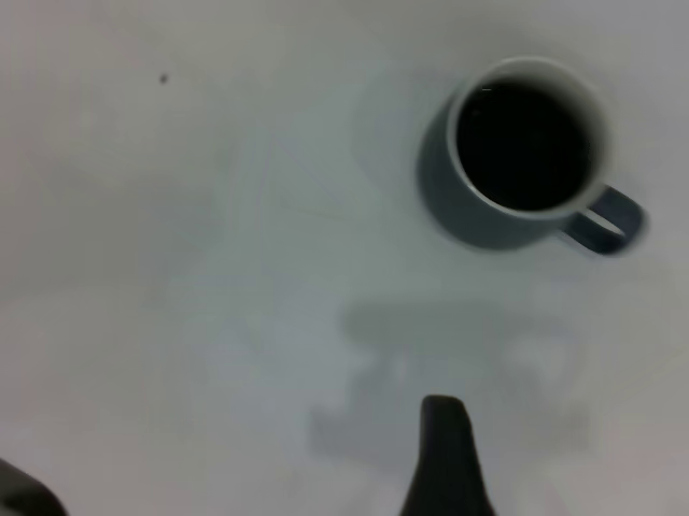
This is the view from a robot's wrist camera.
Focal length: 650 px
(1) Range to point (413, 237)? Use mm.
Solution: around 405 mm
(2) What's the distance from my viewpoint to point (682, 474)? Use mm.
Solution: around 391 mm
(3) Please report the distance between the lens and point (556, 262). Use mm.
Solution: around 406 mm
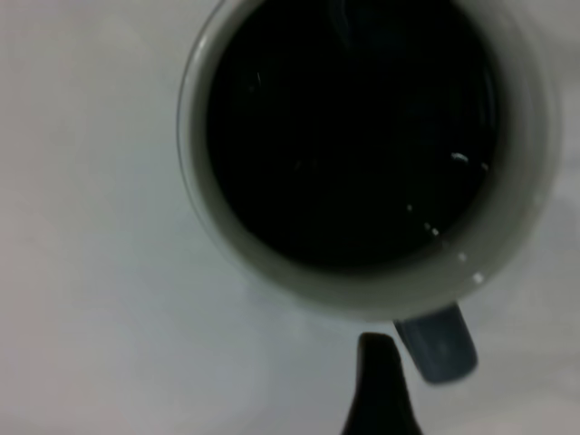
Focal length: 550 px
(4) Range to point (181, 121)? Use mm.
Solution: around 213 mm
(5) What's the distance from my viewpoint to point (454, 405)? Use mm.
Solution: around 246 mm
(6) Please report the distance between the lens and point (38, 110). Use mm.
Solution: around 212 mm
